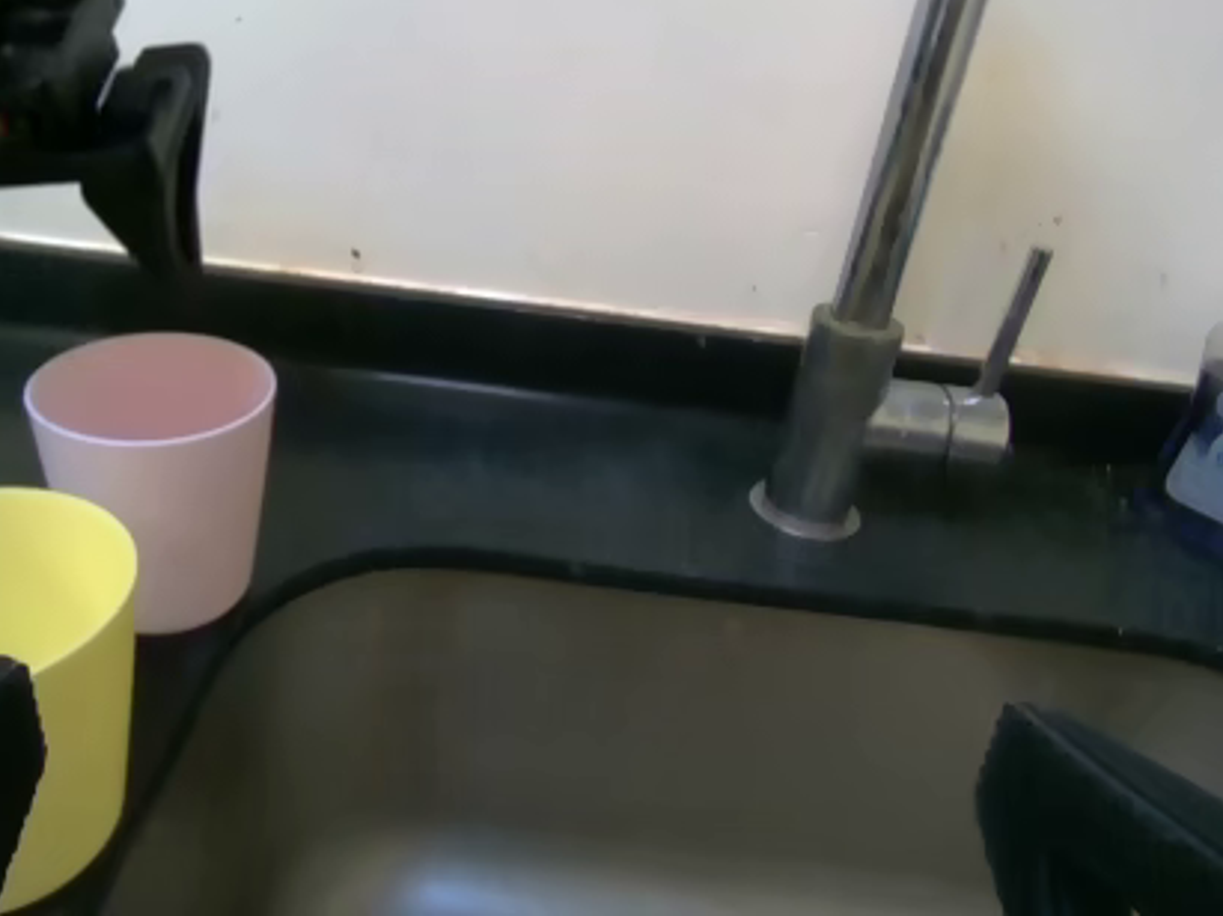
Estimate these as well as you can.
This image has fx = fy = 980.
> What's the biggest dimension of the pink cup?
Around 10.3 centimetres
> Need the closer of the faucet and the pink cup to the camera.
The pink cup
> The pink cup: how wide?
Around 6.6 centimetres
> The pink cup at (147,405) to the faucet at (861,411), how far?
Around 27.9 centimetres
